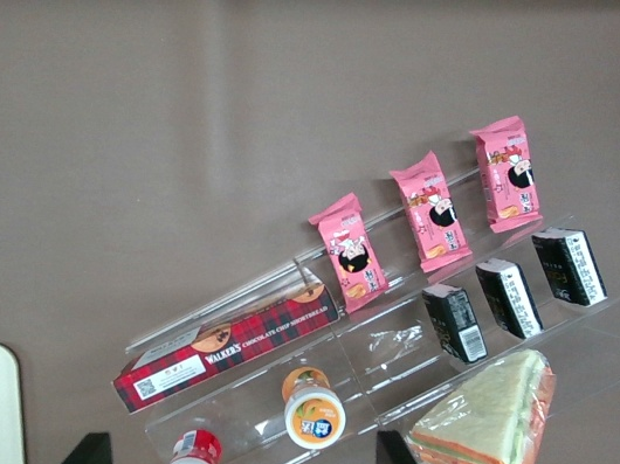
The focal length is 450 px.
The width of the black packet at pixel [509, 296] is 1.7 inches.
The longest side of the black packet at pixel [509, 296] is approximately 3.4 inches.
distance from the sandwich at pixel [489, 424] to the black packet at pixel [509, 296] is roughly 5.4 inches
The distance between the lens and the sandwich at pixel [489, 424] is 14.1 inches.
